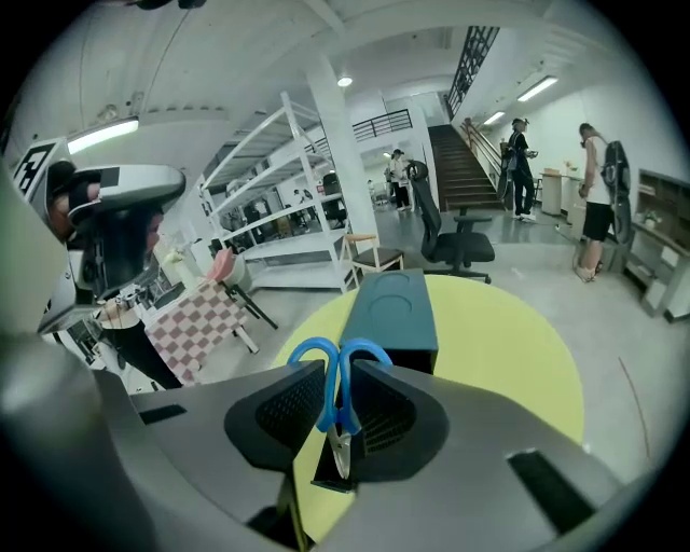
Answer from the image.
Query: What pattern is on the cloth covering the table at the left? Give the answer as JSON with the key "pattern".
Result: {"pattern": "checkered"}
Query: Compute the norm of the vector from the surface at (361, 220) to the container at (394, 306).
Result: 1.53 meters
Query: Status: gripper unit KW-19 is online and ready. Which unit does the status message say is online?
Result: KW-19
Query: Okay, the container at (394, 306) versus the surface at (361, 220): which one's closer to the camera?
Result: the container at (394, 306)
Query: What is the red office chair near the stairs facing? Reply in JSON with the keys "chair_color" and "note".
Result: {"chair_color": "black", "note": "The office chair near the stairs is black, not red; its seat points toward the right side of the view."}
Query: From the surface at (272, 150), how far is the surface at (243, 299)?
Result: 1.79 meters
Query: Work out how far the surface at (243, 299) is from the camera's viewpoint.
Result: 1.26 meters
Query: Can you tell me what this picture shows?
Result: A fisheye view from a gripper holding scissors over a round table, with people, shelves, chairs and a staircase in a large white room behind it.
